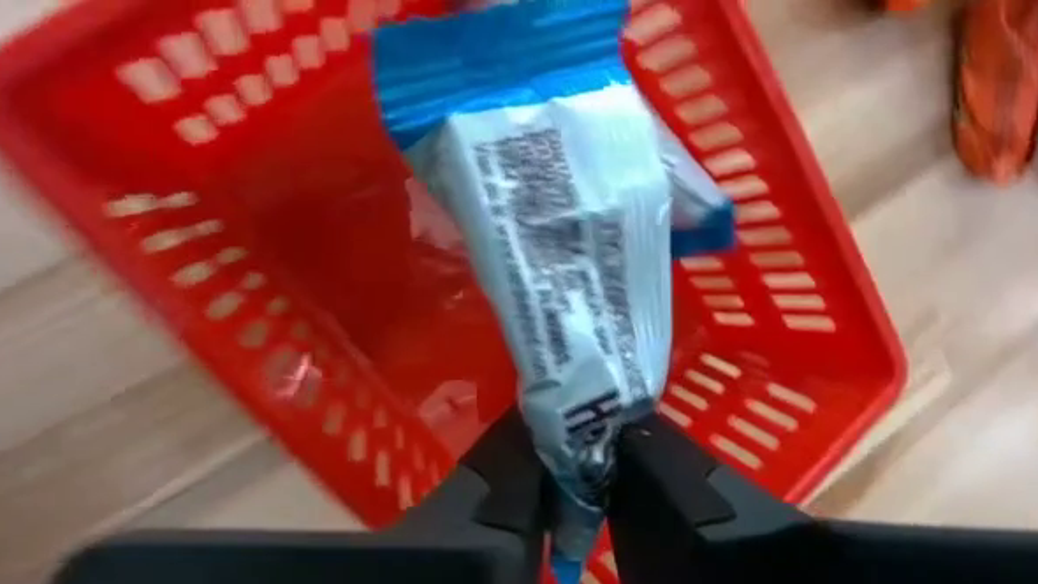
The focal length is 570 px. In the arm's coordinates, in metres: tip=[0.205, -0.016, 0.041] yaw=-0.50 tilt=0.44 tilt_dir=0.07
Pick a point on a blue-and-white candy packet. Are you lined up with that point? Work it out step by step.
Blue-and-white candy packet: pixel (563, 299)
Spot straight below the gripper: (492, 372)
Offset right in the image ≈ -0.019 m, ignoring height (the point only appears right of the landing spot because of the viewpoint)
Offset up in the image ≈ 0.027 m
Image right, in the arm's axes = (cos(yaw), sin(yaw)) = (cos(-0.50), sin(-0.50)) = (0.878, -0.479)
Image up, in the arm's axes = (-sin(yaw), cos(yaw)) = (0.479, 0.878)
Move = offset right × image right + offset up × image up = -0.019 × (0.878, -0.479) + 0.027 × (0.479, 0.878) = (-0.004, 0.033) m
Target = tip + move = (0.205, -0.016) + (-0.004, 0.033) = (0.201, 0.017) m
Length of the move = √((-0.004)² + 0.033²) = 0.033 m
Lined up (within 0.02 m)? 0.033 ≥ 0.02, so no
